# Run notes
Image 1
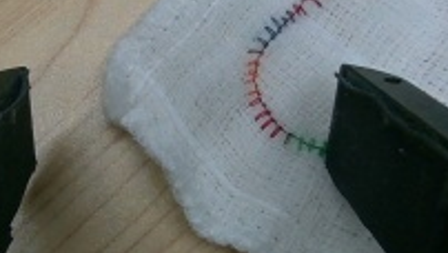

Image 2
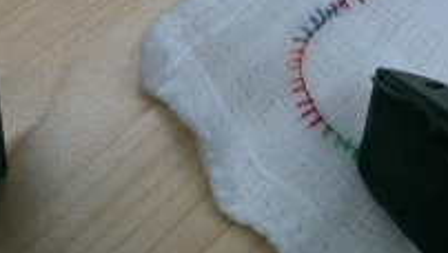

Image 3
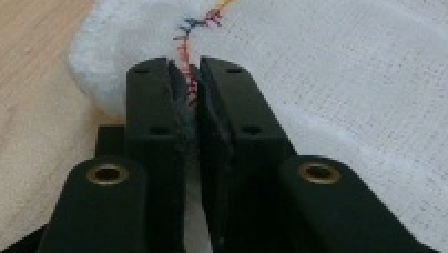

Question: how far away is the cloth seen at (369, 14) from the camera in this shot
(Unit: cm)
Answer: 15.0cm

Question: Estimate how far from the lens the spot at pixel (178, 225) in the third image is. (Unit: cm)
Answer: 8.4cm

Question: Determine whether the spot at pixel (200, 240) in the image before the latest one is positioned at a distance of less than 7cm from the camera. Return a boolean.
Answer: false

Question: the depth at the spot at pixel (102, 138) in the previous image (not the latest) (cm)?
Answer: 10.3cm

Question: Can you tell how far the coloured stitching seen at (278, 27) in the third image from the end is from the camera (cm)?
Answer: 10.6cm

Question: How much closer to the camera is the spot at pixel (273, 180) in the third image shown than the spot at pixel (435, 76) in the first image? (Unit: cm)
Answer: 2.7cm

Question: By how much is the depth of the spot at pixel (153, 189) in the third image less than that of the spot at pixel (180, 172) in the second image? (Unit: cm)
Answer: 2.1cm

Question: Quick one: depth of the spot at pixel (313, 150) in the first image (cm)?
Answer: 9.7cm

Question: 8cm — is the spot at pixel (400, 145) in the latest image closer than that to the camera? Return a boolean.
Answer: false

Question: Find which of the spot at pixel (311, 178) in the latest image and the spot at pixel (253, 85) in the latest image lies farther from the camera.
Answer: the spot at pixel (253, 85) in the latest image

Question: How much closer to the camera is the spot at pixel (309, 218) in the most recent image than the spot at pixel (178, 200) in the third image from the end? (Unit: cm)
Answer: 2.4cm

